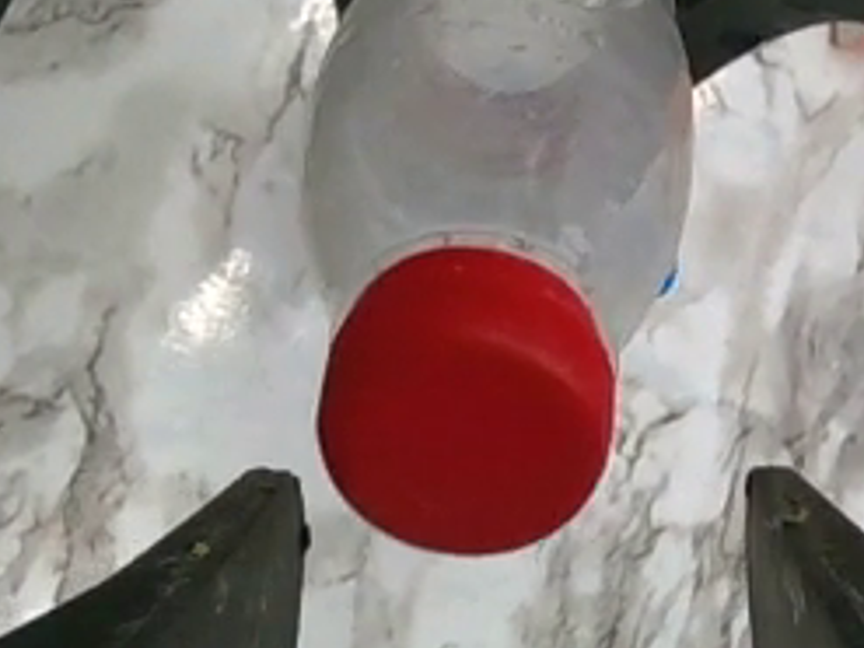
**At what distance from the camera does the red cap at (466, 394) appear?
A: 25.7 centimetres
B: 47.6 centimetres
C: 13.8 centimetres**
C

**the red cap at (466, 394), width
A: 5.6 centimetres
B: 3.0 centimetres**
B

